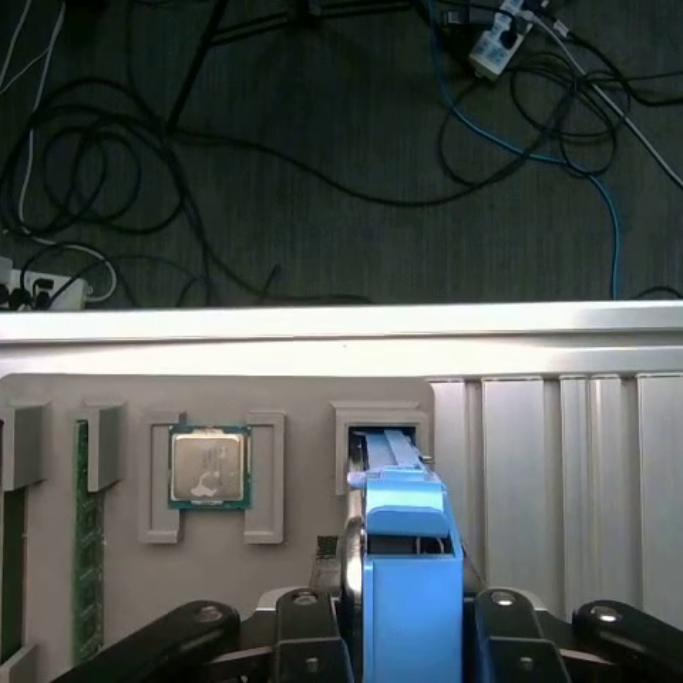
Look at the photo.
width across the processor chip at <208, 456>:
0.035 m
